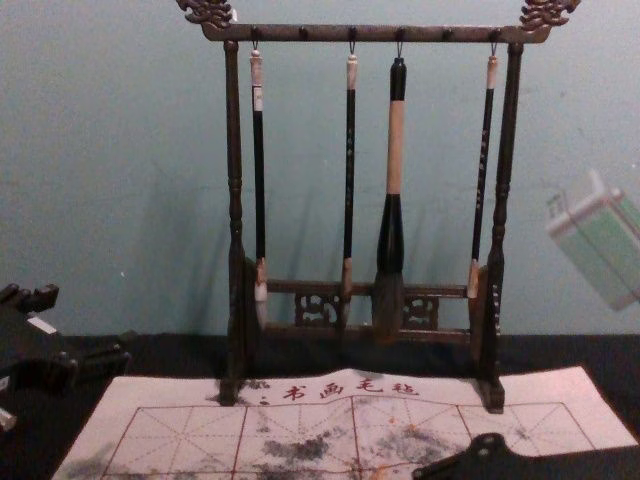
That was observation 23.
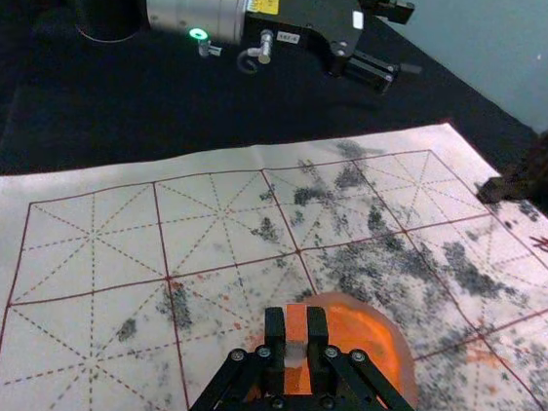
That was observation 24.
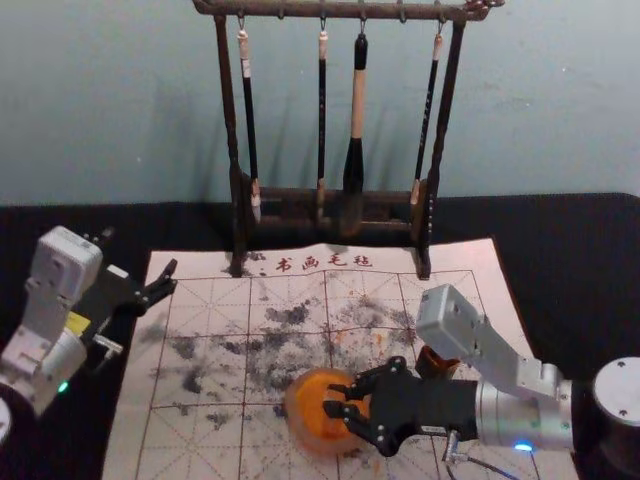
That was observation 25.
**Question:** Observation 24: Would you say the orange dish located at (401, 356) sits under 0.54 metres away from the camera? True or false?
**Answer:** true

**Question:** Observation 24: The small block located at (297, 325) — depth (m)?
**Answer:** 0.150 metres

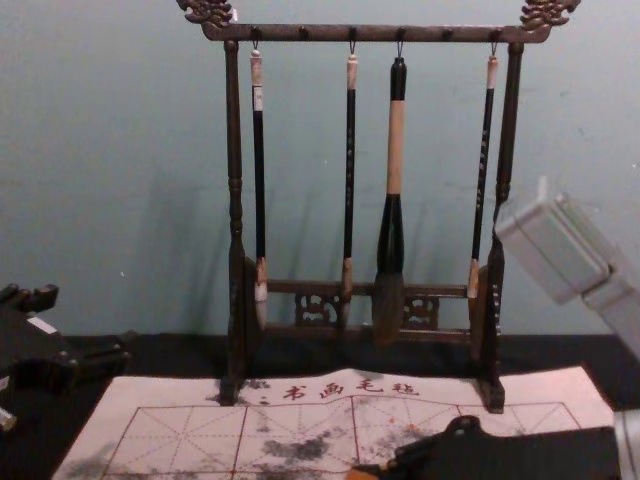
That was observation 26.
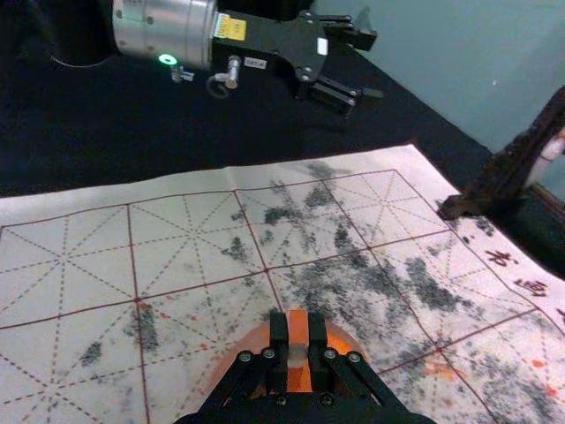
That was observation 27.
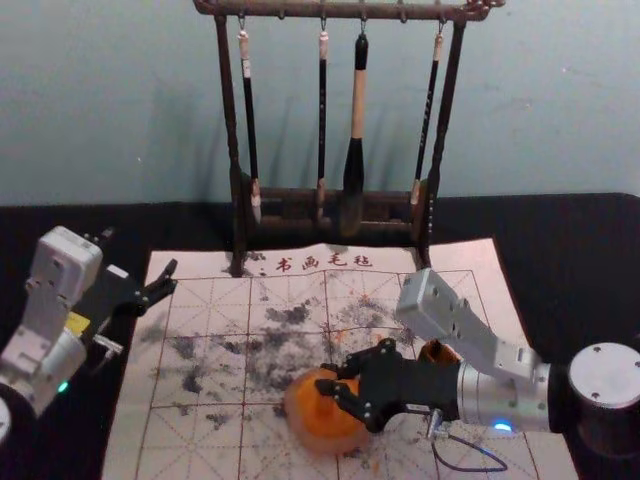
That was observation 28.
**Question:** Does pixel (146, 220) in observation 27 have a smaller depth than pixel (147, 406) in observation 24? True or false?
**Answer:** false

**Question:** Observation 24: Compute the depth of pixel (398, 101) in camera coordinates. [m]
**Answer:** 0.491 metres

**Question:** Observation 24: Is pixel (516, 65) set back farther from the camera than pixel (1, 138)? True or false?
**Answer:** true

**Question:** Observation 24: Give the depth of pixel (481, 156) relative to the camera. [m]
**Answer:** 0.421 metres

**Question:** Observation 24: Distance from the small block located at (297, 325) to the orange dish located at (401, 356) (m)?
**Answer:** 0.113 metres

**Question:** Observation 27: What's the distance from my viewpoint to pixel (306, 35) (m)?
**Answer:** 0.299 metres

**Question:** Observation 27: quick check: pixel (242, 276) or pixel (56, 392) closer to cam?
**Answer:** pixel (56, 392)

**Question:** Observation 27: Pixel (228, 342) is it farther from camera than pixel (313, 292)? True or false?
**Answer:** false

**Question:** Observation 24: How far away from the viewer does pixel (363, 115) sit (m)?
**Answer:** 0.458 metres

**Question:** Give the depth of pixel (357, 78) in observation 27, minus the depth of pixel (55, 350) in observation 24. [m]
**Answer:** 0.368 metres

